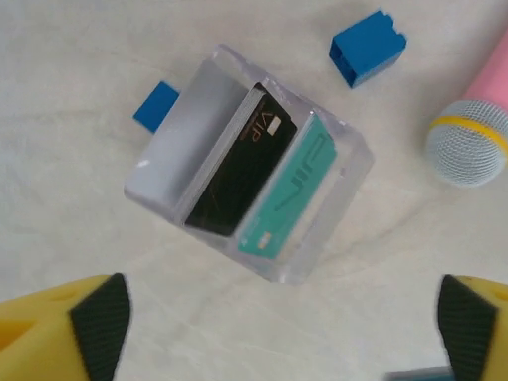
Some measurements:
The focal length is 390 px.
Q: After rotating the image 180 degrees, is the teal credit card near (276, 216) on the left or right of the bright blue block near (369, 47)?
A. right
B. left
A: A.
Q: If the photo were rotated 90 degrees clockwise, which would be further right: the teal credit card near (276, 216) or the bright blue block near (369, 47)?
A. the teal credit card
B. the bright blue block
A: B.
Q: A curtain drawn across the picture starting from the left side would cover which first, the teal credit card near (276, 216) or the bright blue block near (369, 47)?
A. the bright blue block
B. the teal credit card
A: B.
